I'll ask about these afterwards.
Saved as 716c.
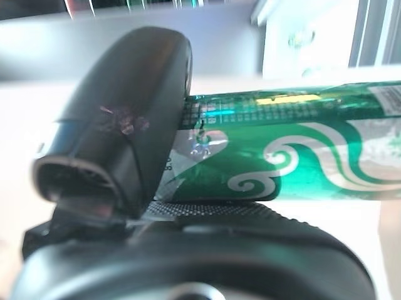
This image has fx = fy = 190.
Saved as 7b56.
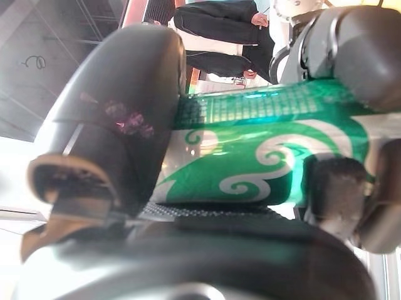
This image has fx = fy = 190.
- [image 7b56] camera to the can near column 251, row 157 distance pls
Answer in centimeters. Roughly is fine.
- 7cm.
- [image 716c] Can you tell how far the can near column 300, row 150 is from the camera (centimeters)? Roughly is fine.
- 8cm.
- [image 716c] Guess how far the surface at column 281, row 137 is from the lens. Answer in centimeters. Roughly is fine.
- 8cm.
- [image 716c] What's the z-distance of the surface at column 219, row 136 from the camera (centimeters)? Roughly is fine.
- 8cm.
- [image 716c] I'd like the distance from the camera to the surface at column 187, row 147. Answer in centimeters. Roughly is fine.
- 7cm.
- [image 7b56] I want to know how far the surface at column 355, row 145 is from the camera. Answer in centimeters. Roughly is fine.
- 7cm.
